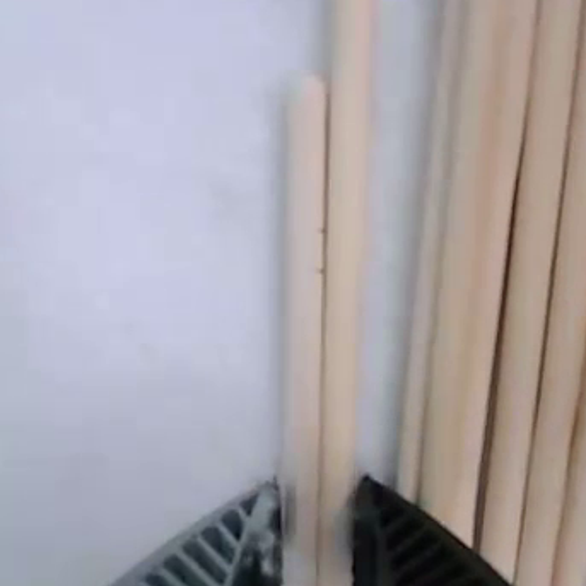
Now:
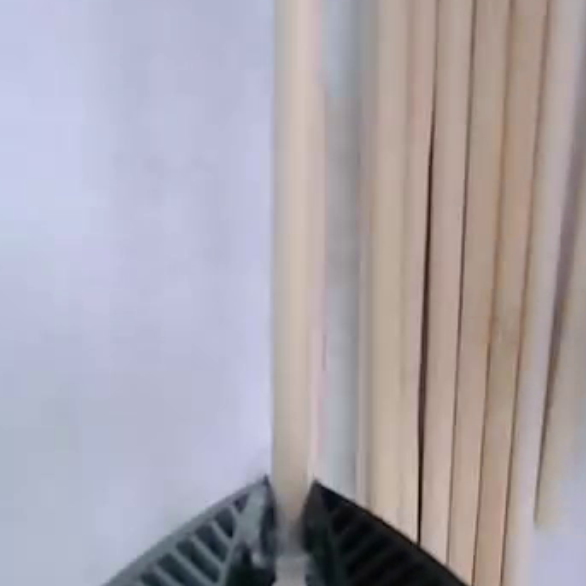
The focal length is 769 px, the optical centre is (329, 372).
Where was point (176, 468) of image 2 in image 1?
hidden
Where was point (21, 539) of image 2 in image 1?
out of view
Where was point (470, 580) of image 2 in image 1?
out of view
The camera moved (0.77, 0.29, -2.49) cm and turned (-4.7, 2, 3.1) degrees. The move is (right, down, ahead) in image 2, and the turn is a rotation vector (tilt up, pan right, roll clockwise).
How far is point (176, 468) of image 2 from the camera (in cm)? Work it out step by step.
Same point in image 1: hidden, so can't triangulate
Estimated depth ≈ 15.8 cm
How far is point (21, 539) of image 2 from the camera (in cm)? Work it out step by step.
Same point in image 1: out of view, so can't triangulate
Estimated depth ≈ 16.6 cm
